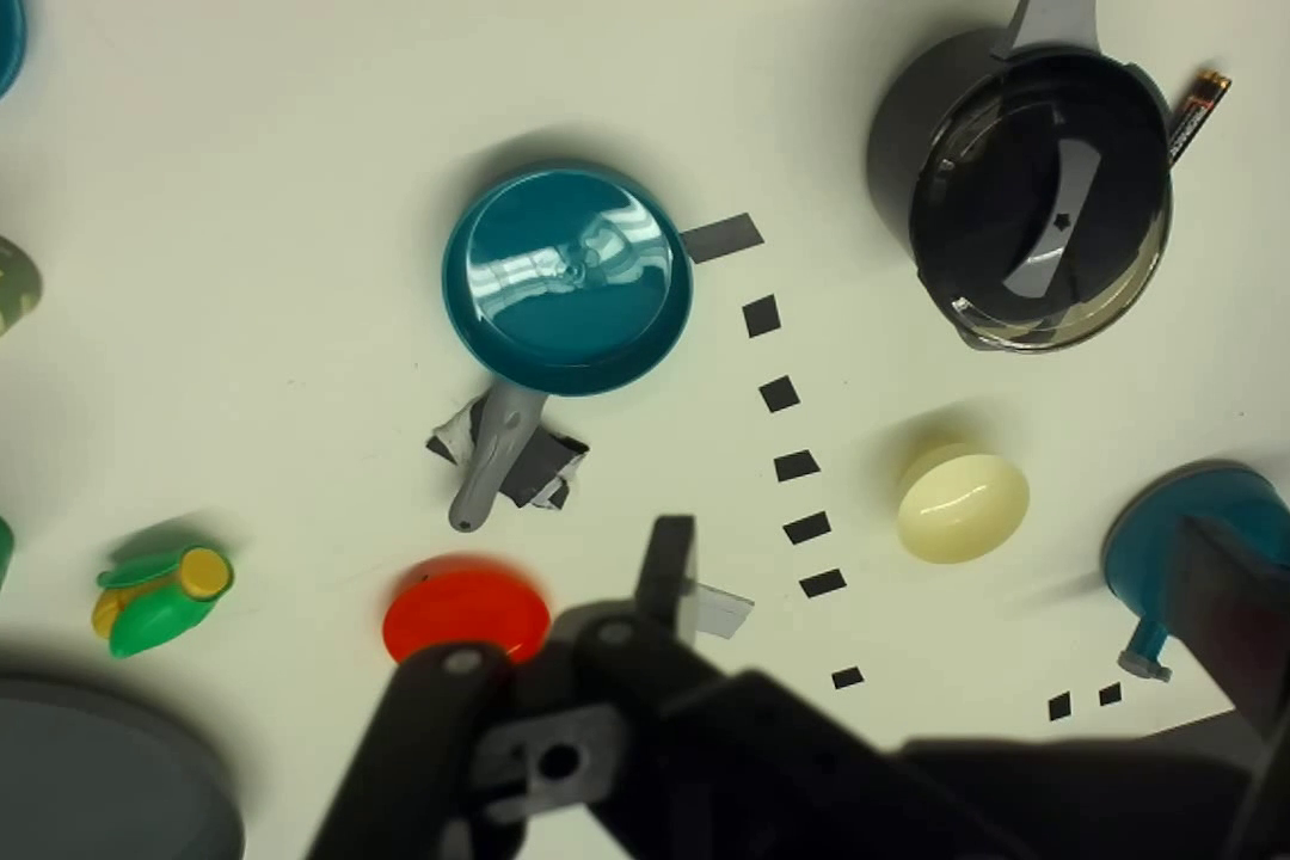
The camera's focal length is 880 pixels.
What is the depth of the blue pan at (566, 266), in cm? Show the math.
Real size ≈ 9.4 cm
Edges: (447, 247), (582, 394)
Size in the image = √((582 - 447)² + (394 - 247)²) = 200 px
Distance = focal length · real size / size in the image = 880 · 9.4 / 200 = 41.4 cm
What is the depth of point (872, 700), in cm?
64.3
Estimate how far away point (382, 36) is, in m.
0.358
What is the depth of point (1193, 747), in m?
0.728
